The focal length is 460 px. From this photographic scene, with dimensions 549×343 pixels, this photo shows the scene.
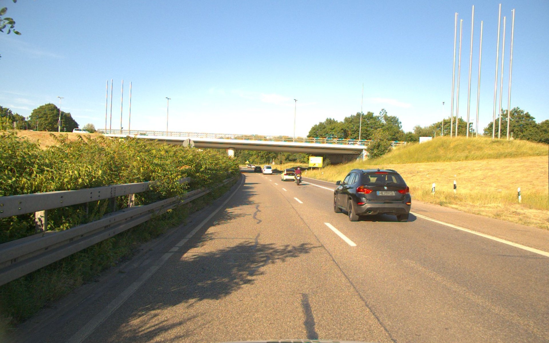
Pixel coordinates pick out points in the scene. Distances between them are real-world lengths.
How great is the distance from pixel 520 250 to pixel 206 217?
8.87 m

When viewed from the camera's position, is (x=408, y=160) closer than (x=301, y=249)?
No

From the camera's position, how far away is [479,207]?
754 inches

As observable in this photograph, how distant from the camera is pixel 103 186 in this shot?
318 inches

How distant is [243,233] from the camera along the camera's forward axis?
36.5 feet

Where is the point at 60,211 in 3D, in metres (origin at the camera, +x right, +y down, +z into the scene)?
(-2.85, 0.54, 6.02)

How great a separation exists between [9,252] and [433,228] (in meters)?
10.4

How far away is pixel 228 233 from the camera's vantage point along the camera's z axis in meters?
11.1

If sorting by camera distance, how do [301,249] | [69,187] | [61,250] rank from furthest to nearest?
[301,249], [69,187], [61,250]

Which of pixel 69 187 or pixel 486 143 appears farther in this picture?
pixel 486 143

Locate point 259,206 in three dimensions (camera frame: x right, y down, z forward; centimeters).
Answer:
(-81, 147, 1906)

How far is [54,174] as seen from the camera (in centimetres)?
652

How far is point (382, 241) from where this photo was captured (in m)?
10.0

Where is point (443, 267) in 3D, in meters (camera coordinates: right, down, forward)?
(2.64, 1.51, 7.41)

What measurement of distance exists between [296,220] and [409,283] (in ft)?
25.4

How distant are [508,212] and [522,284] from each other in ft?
40.6

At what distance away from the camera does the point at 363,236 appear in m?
10.7

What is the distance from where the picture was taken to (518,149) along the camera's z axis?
62208 mm

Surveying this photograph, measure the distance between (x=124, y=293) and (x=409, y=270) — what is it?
166 inches

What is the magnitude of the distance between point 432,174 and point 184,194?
43815 mm

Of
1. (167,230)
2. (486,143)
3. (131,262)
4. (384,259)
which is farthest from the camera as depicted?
(486,143)

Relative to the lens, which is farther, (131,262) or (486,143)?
(486,143)

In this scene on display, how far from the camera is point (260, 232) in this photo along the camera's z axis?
11.2 meters
